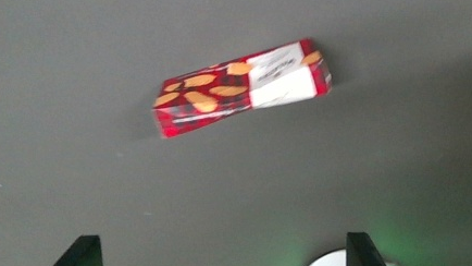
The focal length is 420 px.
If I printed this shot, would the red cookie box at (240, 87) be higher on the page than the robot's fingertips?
Yes.
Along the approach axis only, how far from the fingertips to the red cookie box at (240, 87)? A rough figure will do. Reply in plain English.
In the pointing direction, the distance still to close between the jaws and the red cookie box at (240, 87) is 36 centimeters.
